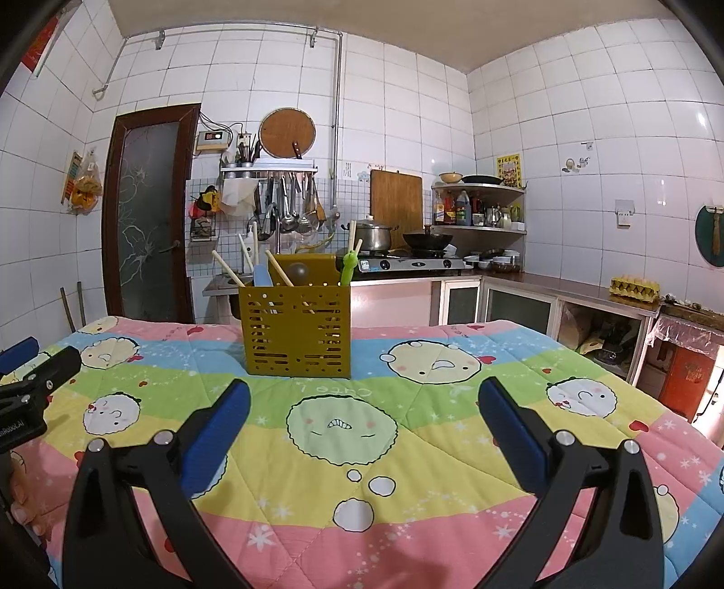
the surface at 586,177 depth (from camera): 1281 mm
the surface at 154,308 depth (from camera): 1414 mm
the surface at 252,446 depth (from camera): 219 mm
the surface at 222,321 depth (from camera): 1176 mm
